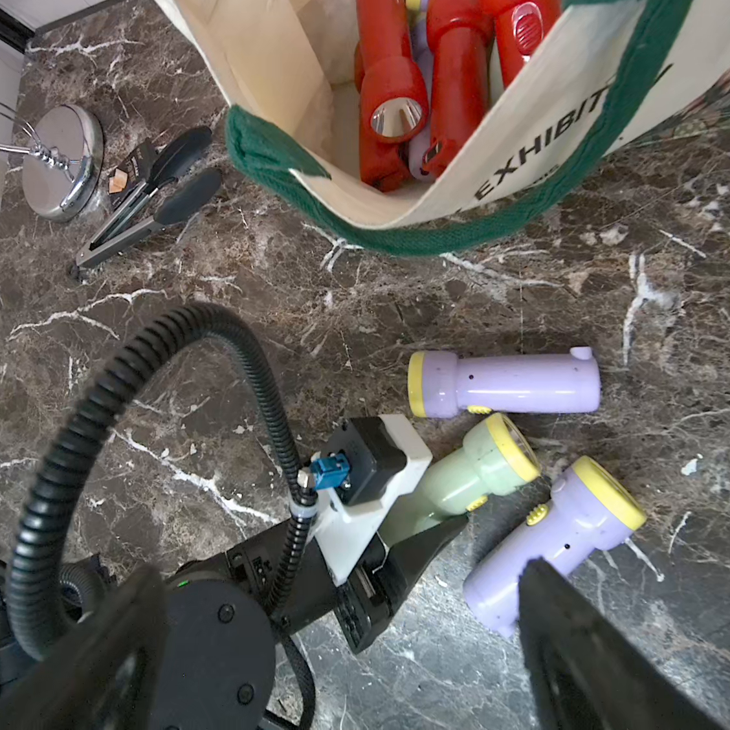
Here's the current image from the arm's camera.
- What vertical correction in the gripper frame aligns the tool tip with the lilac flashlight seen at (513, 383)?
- It's 65 millimeters down in the gripper's frame.
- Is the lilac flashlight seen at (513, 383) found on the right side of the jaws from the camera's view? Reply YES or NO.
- YES.
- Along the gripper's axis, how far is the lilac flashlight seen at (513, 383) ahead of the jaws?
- About 184 millimeters along the axis.
